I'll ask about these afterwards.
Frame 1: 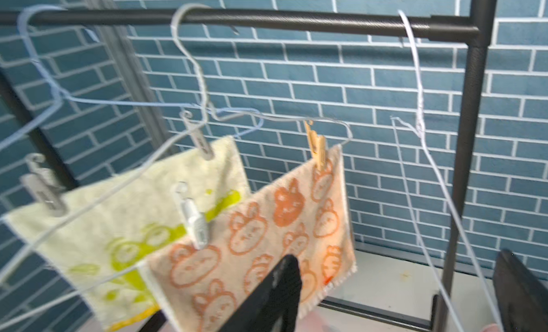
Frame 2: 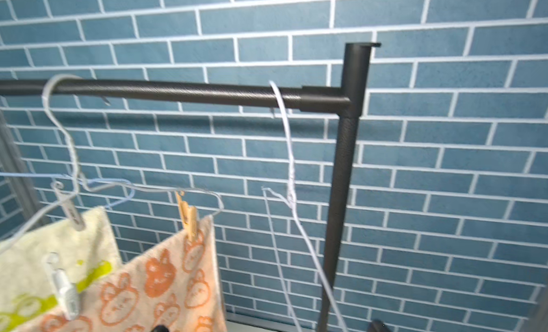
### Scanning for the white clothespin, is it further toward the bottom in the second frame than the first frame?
yes

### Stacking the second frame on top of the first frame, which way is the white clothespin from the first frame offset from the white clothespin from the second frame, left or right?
right

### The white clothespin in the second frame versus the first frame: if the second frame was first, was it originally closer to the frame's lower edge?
yes

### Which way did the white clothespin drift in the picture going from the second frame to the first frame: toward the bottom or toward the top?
toward the top

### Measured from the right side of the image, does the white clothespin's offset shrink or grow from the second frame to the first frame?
shrink

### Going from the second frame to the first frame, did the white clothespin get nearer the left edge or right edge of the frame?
right edge

